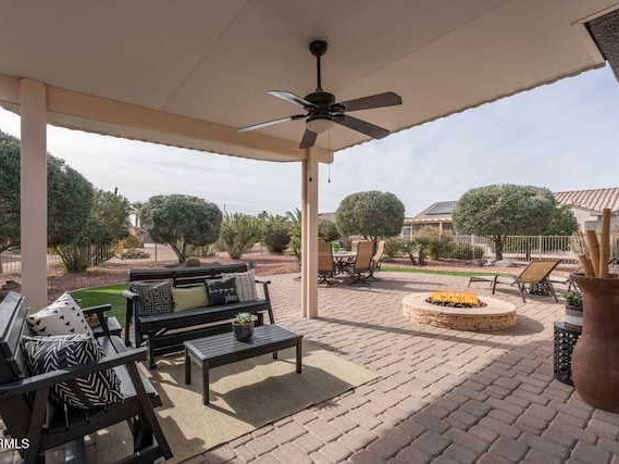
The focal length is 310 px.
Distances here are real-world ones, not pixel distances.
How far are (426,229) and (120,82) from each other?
579 inches

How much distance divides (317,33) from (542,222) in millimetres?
15811

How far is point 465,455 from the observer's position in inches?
83.3

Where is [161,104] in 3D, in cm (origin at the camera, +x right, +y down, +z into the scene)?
(-199, -171, 405)

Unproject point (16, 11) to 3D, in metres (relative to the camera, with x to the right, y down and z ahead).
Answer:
(-2.27, -1.71, 2.29)

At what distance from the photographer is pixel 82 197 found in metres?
8.38

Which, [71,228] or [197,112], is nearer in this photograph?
[197,112]

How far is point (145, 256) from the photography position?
15.5 meters

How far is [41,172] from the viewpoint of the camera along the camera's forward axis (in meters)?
3.27

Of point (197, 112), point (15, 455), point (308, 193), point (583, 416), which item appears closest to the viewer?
point (15, 455)

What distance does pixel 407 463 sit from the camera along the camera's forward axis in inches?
80.2

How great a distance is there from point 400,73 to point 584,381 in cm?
344

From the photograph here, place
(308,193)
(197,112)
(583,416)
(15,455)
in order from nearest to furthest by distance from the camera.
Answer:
1. (15,455)
2. (583,416)
3. (197,112)
4. (308,193)

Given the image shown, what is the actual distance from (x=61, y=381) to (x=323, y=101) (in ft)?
9.66

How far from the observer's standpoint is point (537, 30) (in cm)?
269

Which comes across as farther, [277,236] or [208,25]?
[277,236]

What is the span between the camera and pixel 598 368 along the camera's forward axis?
2.68 metres

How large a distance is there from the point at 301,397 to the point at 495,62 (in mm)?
3830

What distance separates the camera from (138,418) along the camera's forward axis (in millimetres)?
2038

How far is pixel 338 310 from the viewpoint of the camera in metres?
6.26

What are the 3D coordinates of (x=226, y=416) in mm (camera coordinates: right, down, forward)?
(-703, 1565, 2564)

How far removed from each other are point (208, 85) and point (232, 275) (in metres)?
2.64

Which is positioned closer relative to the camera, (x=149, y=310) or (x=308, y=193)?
(x=149, y=310)
